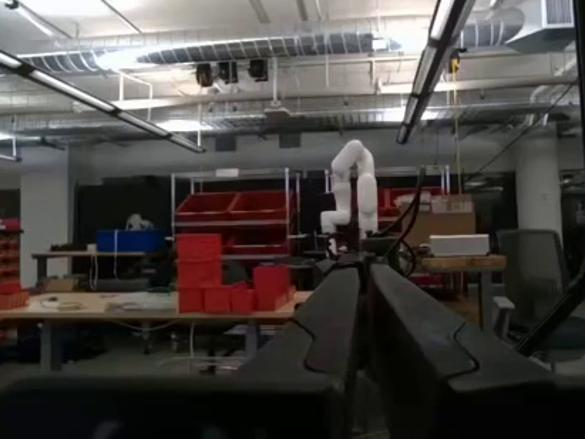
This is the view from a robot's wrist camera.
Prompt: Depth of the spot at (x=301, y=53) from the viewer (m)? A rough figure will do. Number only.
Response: 3.6

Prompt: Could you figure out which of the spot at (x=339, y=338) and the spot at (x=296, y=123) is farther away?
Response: spot at (x=296, y=123)

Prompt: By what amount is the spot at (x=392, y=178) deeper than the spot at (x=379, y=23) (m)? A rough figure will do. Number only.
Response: 1.4

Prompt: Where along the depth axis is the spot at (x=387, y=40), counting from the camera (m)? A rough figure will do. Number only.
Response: 3.4

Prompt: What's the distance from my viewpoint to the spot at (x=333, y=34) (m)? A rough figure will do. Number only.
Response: 3.4

